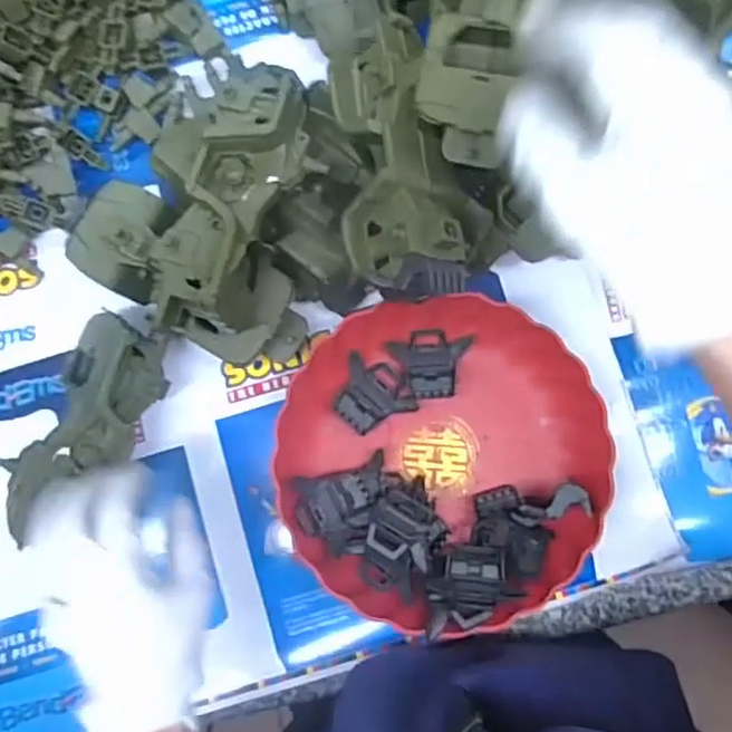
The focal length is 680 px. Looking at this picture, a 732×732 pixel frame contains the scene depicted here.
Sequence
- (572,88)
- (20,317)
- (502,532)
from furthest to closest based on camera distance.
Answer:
(20,317), (502,532), (572,88)

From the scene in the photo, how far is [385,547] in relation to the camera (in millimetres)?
481

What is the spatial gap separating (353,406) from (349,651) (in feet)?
0.623

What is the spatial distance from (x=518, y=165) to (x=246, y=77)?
23.4cm

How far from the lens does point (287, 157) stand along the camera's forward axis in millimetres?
462

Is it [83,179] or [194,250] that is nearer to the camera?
[194,250]

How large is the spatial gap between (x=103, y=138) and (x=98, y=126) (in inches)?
0.40

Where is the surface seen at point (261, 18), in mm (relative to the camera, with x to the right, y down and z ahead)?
(-90, -300, 584)

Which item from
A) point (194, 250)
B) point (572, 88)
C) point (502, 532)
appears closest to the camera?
point (572, 88)

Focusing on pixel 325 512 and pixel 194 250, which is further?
pixel 325 512

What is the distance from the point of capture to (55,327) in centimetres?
56.3

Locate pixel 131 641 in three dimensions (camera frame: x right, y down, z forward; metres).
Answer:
(-0.128, 0.150, 0.370)

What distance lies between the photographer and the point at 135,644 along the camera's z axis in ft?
1.215

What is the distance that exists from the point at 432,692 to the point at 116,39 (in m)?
0.546

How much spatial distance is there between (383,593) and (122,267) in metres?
0.313

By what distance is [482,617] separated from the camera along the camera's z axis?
0.474 metres

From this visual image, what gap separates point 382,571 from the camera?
0.511 meters

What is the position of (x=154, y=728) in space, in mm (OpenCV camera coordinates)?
(-114, 195, 364)

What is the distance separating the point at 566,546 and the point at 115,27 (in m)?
0.546

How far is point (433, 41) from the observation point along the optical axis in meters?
0.415

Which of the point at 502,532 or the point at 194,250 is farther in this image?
the point at 502,532

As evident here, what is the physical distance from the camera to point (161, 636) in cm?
37.4

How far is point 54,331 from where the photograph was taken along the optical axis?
564 millimetres
